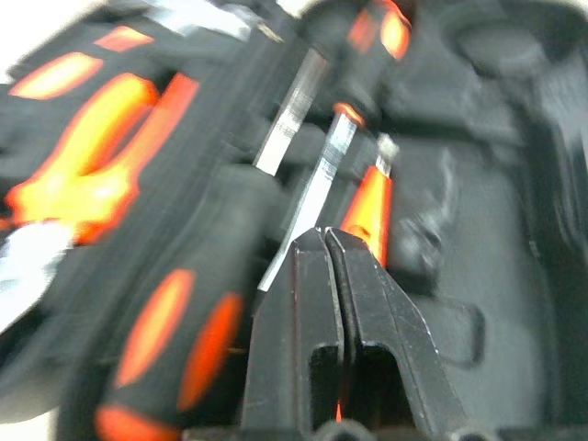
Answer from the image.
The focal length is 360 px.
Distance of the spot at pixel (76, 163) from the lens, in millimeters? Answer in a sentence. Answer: The camera sees the spot at pixel (76, 163) at a depth of 137 mm.
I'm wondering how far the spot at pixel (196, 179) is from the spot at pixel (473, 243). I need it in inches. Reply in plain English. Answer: Straight-line distance, the spot at pixel (473, 243) to the spot at pixel (196, 179): 3.9 in.
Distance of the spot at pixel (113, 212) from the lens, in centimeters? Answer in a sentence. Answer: From the viewpoint of this photo, the spot at pixel (113, 212) is 12.5 cm away.
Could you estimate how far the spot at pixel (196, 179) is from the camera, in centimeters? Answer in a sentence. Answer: Seen from the camera, the spot at pixel (196, 179) lies at a depth of 13.2 cm.
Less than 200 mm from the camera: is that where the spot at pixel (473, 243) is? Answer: yes
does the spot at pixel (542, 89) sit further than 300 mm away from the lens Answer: no
